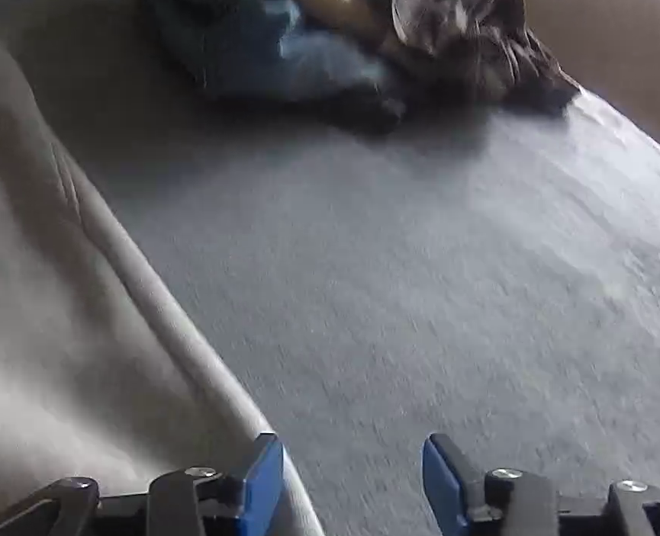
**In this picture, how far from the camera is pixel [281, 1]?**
34.3 cm

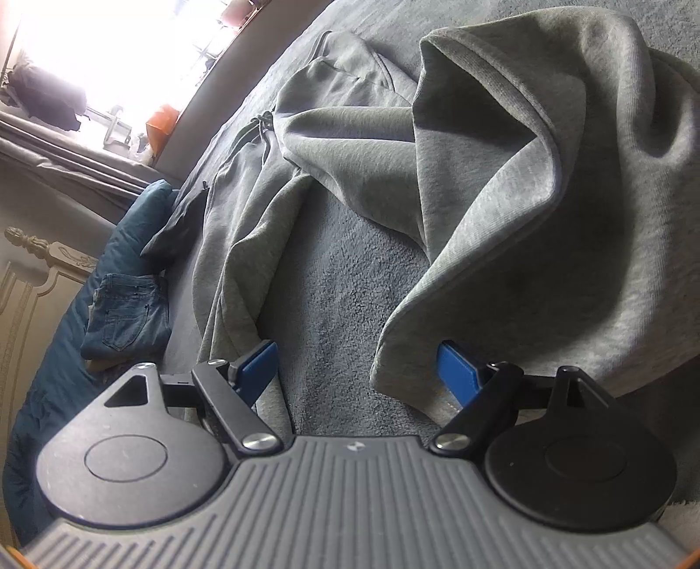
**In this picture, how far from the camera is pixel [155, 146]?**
154.7 cm

